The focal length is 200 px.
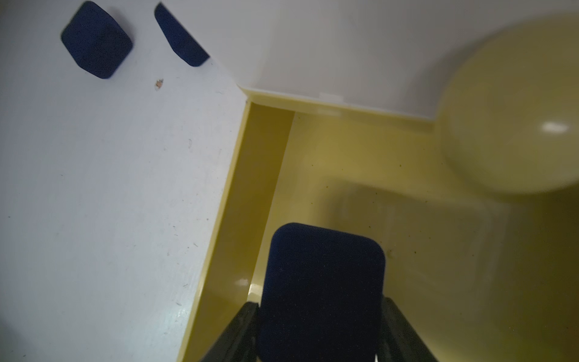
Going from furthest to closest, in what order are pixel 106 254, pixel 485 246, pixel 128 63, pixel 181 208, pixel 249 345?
pixel 128 63, pixel 106 254, pixel 181 208, pixel 485 246, pixel 249 345

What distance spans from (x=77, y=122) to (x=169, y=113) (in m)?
0.133

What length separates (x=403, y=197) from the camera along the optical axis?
0.430 feet

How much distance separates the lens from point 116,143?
234mm

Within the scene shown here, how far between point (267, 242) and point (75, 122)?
276 mm

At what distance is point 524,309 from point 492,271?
2.4 centimetres

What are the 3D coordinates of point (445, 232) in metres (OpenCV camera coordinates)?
(0.099, 0.031, 0.121)

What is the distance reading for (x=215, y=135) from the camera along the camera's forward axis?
0.194 metres

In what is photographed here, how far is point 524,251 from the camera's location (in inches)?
4.22

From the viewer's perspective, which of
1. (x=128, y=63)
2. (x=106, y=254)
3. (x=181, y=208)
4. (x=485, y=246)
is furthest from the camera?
(x=128, y=63)

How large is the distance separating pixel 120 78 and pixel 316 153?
0.243 metres

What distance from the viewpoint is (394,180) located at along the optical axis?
13.4 cm

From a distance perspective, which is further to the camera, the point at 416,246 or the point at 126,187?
the point at 126,187

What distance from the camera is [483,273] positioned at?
112mm

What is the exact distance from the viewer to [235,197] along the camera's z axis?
0.118m

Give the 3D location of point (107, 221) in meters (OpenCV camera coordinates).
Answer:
(-0.186, 0.040, 0.222)

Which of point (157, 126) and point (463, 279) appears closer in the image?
point (463, 279)

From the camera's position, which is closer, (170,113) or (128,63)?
(170,113)

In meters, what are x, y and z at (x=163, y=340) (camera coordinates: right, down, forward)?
(-0.109, 0.130, 0.181)

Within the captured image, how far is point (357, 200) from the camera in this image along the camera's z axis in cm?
14.0

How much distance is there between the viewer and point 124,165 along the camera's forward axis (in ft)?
0.741

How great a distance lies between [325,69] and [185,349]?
0.437ft

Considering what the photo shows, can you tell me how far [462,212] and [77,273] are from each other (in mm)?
352
